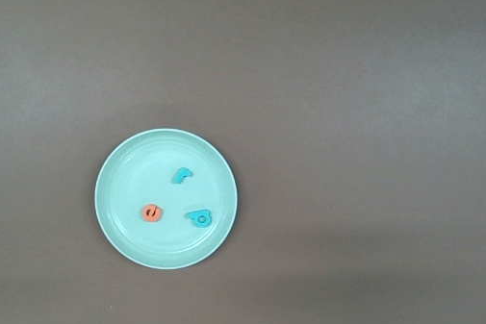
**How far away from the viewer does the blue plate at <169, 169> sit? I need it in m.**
0.534 metres

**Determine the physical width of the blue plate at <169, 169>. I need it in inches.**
7.8 inches

